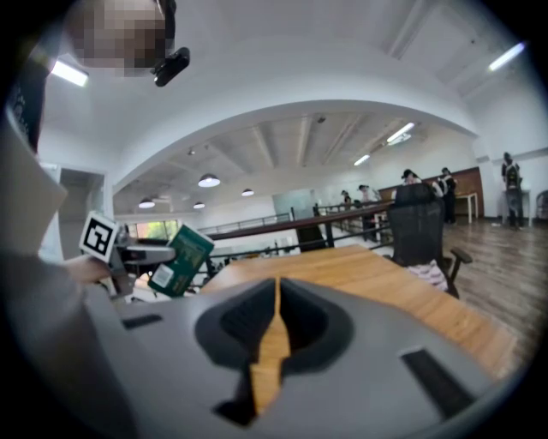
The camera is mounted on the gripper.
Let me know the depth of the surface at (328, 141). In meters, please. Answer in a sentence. The camera depth at the surface at (328, 141) is 4.43 m.
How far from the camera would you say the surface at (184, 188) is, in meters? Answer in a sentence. The camera sees the surface at (184, 188) at a depth of 5.46 m.
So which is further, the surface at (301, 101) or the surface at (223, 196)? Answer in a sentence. Between the surface at (223, 196) and the surface at (301, 101), the one that lies farther from the camera is the surface at (223, 196).
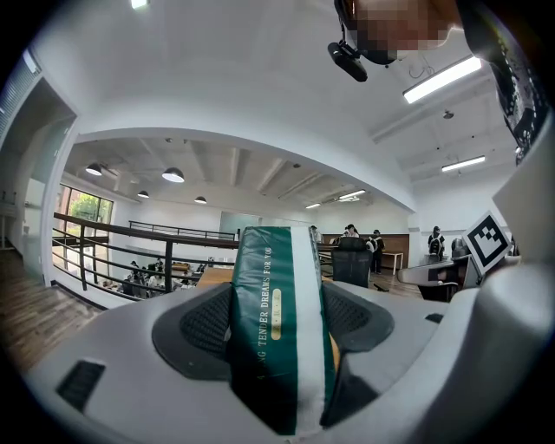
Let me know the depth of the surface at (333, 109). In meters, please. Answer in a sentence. The camera depth at the surface at (333, 109) is 1.98 m.
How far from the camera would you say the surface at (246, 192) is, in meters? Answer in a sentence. The camera sees the surface at (246, 192) at a depth of 6.41 m.
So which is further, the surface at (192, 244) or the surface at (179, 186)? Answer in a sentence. Between the surface at (179, 186) and the surface at (192, 244), the one that lies farther from the camera is the surface at (179, 186).
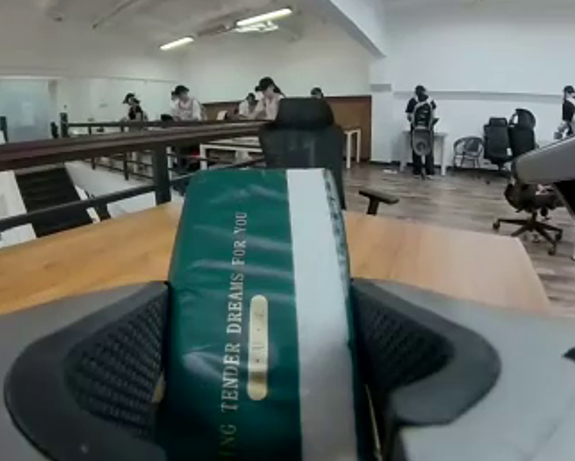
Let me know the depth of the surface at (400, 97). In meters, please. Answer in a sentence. The camera depth at the surface at (400, 97) is 4.31 m.
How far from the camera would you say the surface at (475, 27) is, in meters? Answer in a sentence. The camera sees the surface at (475, 27) at a depth of 3.17 m.
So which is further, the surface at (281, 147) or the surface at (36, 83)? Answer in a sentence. Between the surface at (36, 83) and the surface at (281, 147), the one that lies farther from the camera is the surface at (36, 83).
